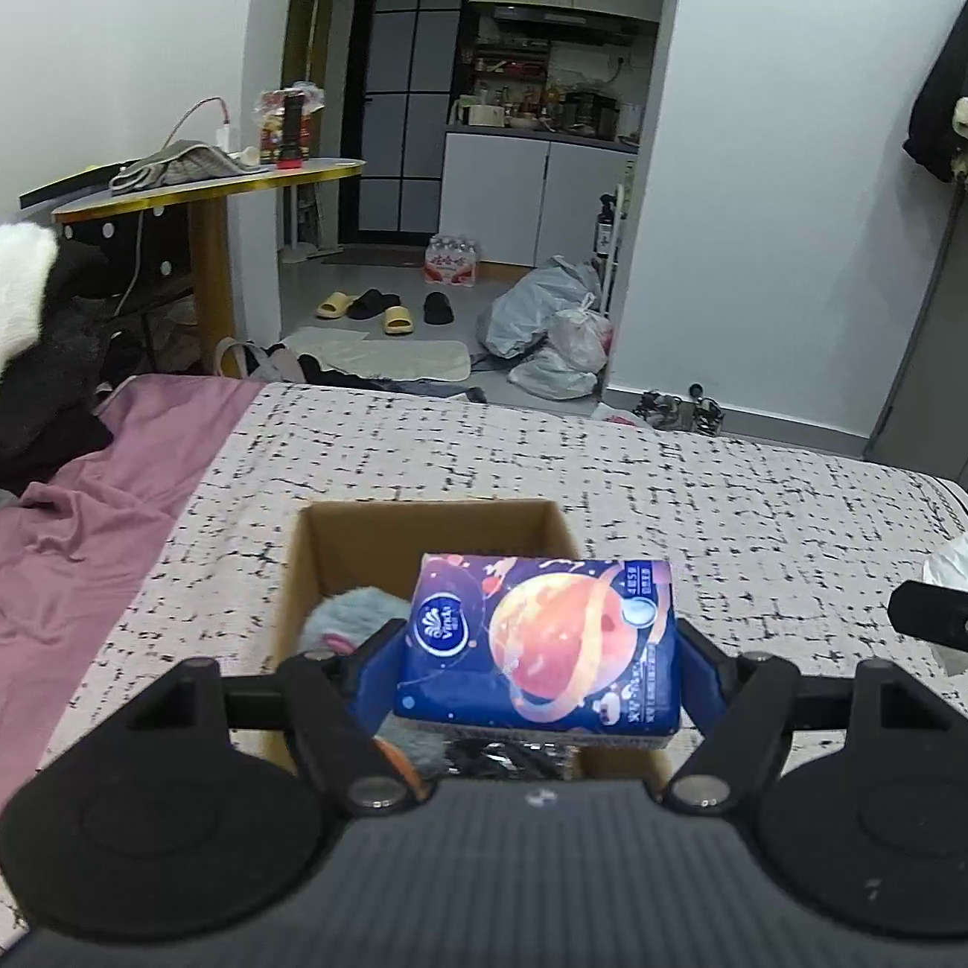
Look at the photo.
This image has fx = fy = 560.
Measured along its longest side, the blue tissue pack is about 6.7 centimetres.
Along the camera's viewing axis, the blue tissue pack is 13.1 centimetres out.
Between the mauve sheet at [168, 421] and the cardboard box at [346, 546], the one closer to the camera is the cardboard box.
